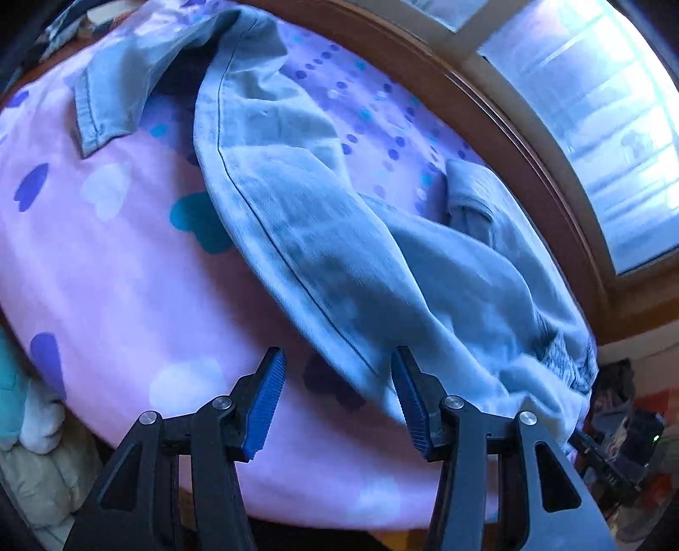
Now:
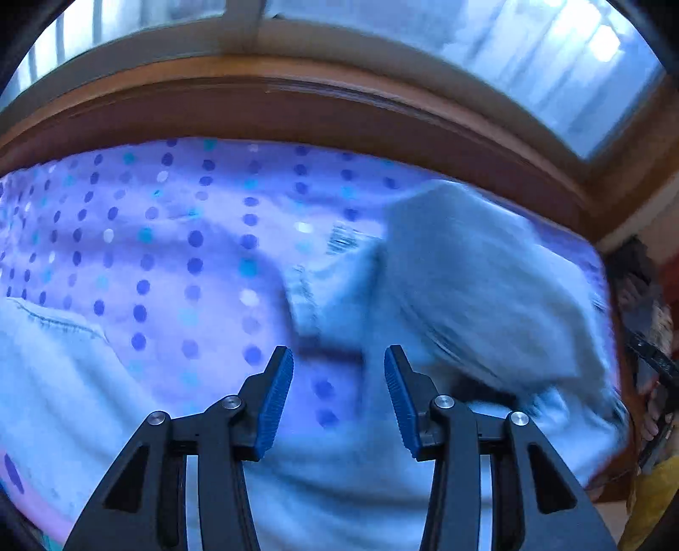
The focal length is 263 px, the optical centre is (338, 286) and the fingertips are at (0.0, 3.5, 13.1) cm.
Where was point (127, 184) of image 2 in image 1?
[354, 78]
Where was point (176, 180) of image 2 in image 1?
[393, 103]
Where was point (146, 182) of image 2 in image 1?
[369, 88]
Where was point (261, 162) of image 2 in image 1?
[442, 134]
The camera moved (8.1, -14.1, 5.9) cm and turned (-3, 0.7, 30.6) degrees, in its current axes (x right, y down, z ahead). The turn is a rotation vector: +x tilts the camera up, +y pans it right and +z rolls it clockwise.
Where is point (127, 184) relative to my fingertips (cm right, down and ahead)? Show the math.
Match in image 1: (354, 78)
Lens distortion: too large to triangulate
Depth ≈ 16.5 cm
Right of the camera ≈ -19.0 cm
Down from the camera ≈ -9.2 cm
Offset = (right, down, depth) - fingertips = (-19.0, -9.2, 16.5) - (0.0, 3.5, 13.1) = (-19.0, -12.7, 3.4) cm
Between the fingers? no
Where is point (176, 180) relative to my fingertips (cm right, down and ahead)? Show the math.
Match in image 1: (393, 103)
Lens distortion: too large to triangulate
Depth ≈ 18.4 cm
Right of the camera ≈ -14.2 cm
Down from the camera ≈ -9.3 cm
Offset = (right, down, depth) - fingertips = (-14.2, -9.3, 18.4) - (0.0, 3.5, 13.1) = (-14.2, -12.8, 5.3) cm
Between the fingers? no
